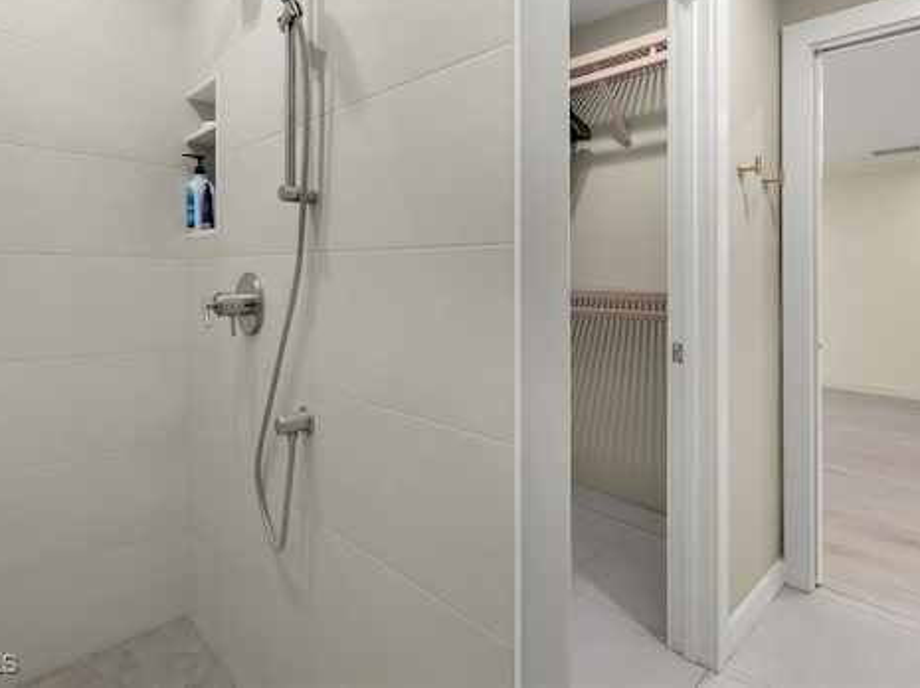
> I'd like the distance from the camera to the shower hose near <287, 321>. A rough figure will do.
approximately 138 centimetres
